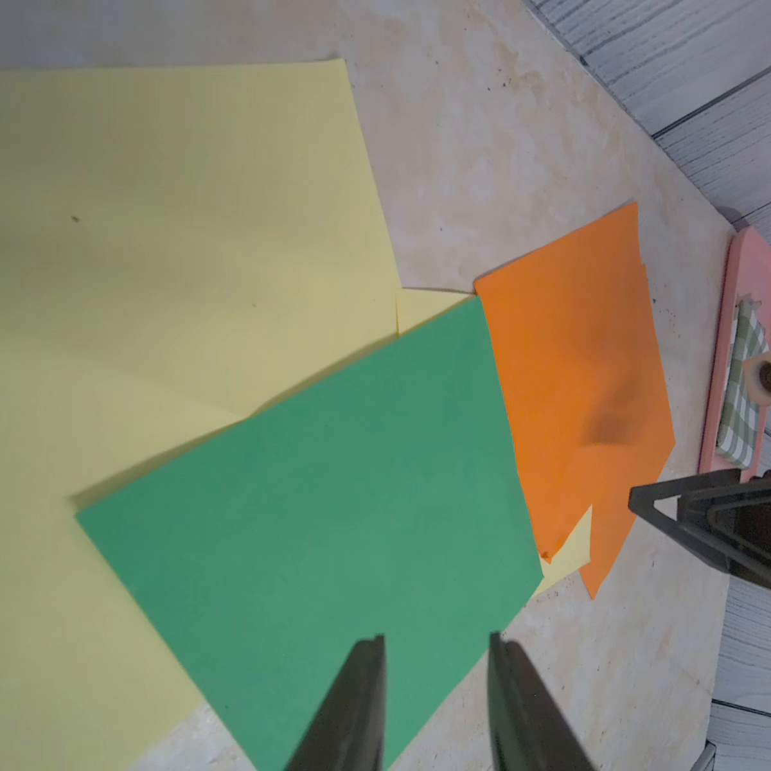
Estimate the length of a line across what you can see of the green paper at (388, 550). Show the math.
True span ≈ 18.9 cm
Edge pixels: (184, 666), (517, 479)
Span in pixels = √((517 - 184)² + (666 - 479)²) = 382 px
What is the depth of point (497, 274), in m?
0.240
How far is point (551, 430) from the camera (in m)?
0.292
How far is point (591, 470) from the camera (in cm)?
33.5
